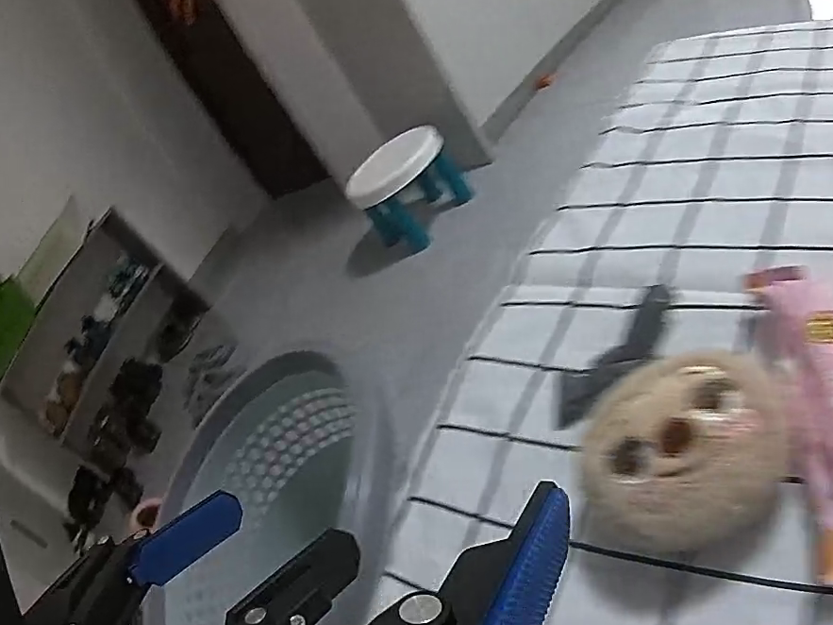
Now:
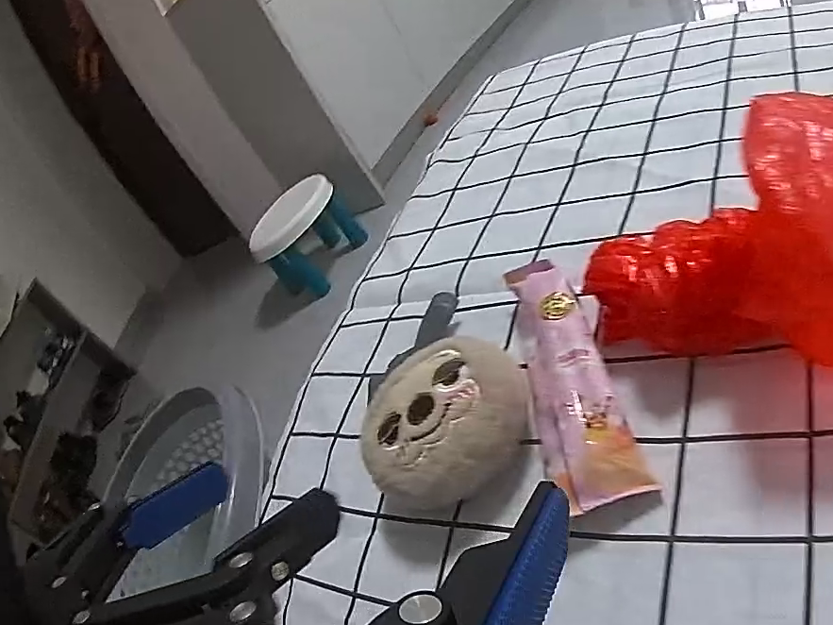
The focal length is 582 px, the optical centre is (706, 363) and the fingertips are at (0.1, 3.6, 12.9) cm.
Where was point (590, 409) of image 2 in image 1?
out of view
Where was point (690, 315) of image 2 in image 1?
out of view
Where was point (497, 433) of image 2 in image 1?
[769, 475]
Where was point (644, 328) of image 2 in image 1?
out of view
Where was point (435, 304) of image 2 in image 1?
[649, 297]
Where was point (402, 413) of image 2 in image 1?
[645, 440]
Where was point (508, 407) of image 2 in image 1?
[785, 445]
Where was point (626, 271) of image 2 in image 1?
out of view
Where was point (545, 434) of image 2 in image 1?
[812, 475]
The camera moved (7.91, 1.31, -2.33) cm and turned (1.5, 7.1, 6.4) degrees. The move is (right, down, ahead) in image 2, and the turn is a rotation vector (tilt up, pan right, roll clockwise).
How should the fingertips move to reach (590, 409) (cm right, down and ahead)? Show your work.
Same point in image 1: out of view, so can't triangulate
Depth by eye ~ 20.9 cm
Right of the camera = (x - centre x) * depth / focal length = (590 - 706) * 20.9 / 582 = -4.2 cm
Down from the camera = (y - centre y) * depth / focal length = (409 - 363) * 20.9 / 582 = 1.7 cm
Offset = (right, down, depth) - fingertips = (-4.2, 1.7, 20.9) - (0.1, 3.6, 12.9) = (-4.3, -1.9, 8.0) cm
Between the fingers? no
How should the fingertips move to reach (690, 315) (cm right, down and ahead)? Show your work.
Same point in image 1: out of view, so can't triangulate
Depth by eye ~ 20.9 cm
Right of the camera = (x - centre x) * depth / focal length = (690 - 706) * 20.9 / 582 = -0.6 cm
Down from the camera = (y - centre y) * depth / focal length = (315 - 363) * 20.9 / 582 = -1.7 cm
Offset = (right, down, depth) - fingertips = (-0.6, -1.7, 20.9) - (0.1, 3.6, 12.9) = (-0.7, -5.3, 8.0) cm
Between the fingers? no
